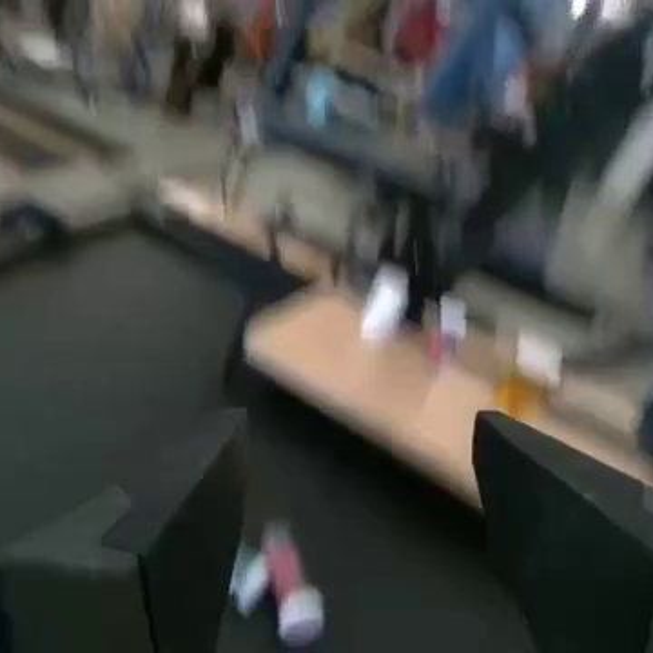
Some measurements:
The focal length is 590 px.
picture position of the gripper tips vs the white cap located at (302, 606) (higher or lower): higher
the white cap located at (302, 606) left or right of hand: left
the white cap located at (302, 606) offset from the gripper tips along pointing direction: 0.168 m
